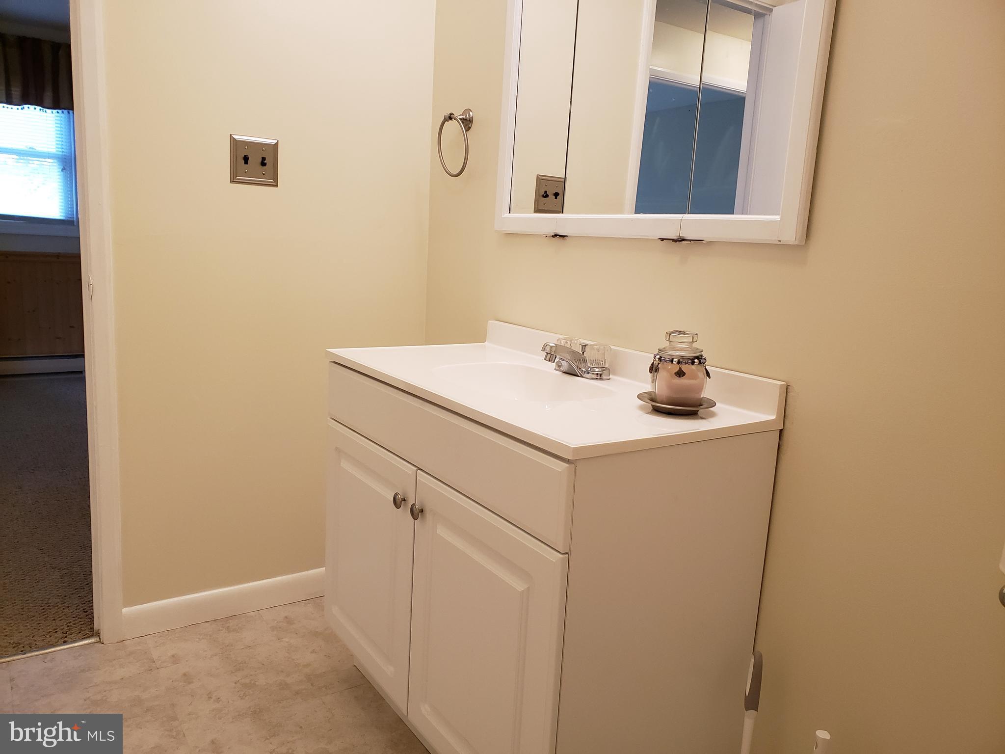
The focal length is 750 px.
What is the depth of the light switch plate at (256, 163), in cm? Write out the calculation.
Edges: (253, 137), (253, 184)
Actual span ≈ 12.6 cm
Apparent span = 184 - 137 = 47 px
Distance = focal length * actual span / apparent span = 750 * 12.6 / 47 = 201.1 cm
